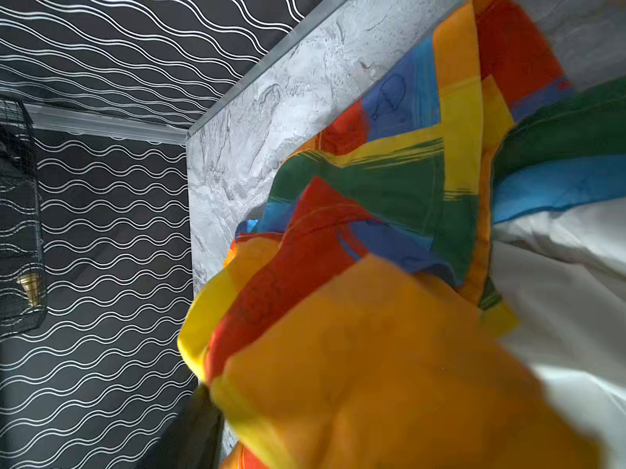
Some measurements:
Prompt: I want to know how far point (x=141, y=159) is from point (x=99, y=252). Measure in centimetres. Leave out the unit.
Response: 23.1

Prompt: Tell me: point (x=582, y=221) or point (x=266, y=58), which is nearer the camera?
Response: point (x=582, y=221)

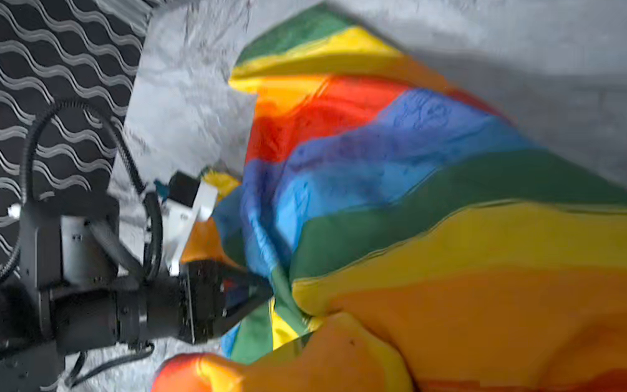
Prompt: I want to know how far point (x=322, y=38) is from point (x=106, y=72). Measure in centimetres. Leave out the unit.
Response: 47.7

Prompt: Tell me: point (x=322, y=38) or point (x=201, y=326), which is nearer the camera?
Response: point (x=201, y=326)

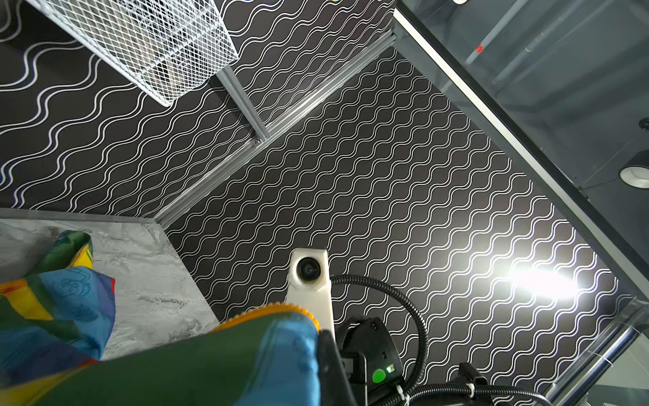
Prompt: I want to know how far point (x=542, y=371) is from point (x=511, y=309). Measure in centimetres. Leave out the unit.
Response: 14.4

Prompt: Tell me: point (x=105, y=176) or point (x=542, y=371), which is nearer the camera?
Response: point (x=105, y=176)

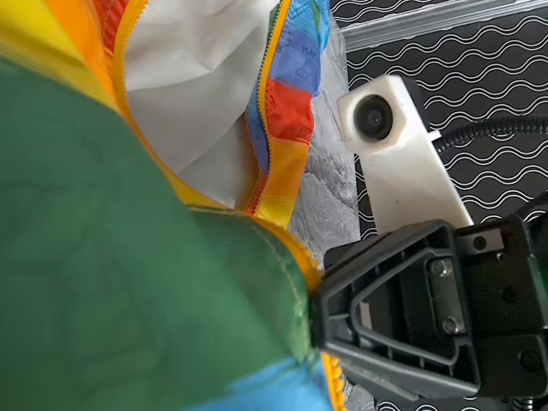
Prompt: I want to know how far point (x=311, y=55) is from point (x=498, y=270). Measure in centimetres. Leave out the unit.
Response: 27.9

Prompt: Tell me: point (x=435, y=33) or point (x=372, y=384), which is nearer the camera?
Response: point (x=372, y=384)

